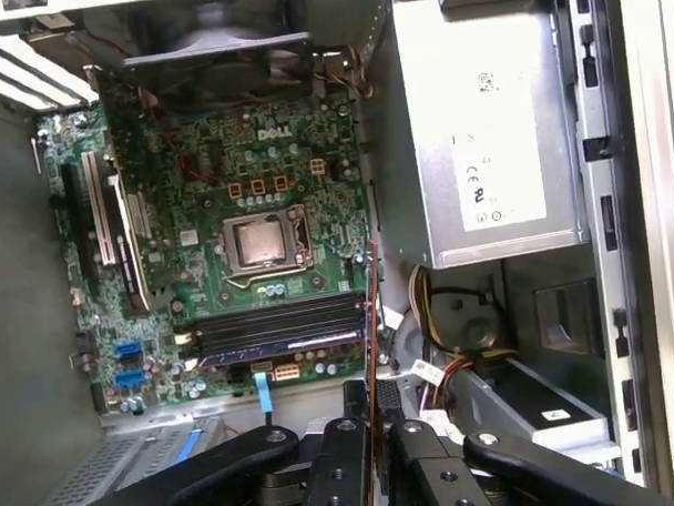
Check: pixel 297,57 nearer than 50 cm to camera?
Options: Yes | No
Yes
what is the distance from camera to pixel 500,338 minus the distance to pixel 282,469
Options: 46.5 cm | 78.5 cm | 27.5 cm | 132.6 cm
27.5 cm
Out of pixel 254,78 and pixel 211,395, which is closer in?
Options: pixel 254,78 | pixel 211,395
pixel 254,78
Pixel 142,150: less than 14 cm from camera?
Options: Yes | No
No
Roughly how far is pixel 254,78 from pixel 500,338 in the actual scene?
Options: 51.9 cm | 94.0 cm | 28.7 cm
28.7 cm
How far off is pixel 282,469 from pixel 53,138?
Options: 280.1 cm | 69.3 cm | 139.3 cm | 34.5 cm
34.5 cm
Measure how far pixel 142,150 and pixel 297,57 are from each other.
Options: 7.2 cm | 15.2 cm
15.2 cm
